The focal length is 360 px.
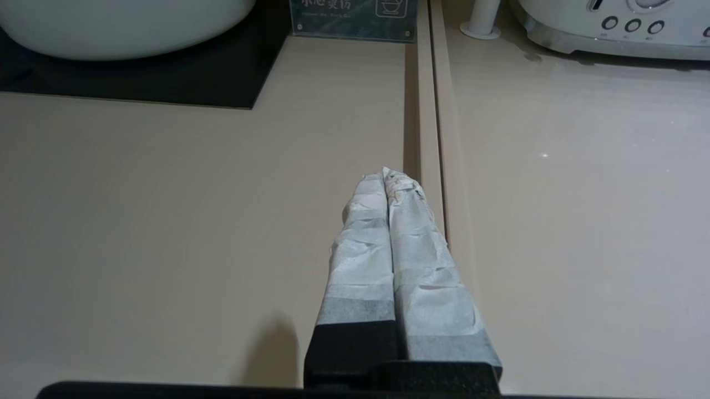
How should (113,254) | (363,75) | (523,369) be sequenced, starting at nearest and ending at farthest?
(523,369)
(113,254)
(363,75)

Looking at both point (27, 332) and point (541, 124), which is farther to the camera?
point (541, 124)

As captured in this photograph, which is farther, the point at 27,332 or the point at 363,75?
the point at 363,75

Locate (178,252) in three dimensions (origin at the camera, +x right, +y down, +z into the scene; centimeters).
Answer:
(-11.4, 3.5, 22.9)

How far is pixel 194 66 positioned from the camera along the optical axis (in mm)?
377

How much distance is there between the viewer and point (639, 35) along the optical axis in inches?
14.80

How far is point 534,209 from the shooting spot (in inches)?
10.26

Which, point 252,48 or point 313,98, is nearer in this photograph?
point 313,98

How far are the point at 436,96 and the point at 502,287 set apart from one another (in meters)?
0.167

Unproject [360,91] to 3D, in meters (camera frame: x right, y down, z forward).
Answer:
(0.006, -0.106, 0.344)

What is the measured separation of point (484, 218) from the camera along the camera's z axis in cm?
25.5

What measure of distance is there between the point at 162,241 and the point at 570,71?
1.404 feet

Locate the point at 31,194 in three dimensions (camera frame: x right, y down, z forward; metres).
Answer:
(-0.242, -0.004, 0.262)

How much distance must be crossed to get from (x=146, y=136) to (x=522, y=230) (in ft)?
1.030

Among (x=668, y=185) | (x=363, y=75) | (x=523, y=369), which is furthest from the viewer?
(x=363, y=75)

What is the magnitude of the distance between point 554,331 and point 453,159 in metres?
0.128

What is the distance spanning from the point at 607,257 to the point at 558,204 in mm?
49

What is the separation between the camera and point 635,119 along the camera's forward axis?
0.327 metres

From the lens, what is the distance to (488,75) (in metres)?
0.368

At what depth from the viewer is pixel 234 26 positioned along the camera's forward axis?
440mm

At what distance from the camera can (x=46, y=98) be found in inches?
13.39

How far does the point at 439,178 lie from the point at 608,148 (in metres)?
0.177

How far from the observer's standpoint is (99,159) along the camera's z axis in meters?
0.284
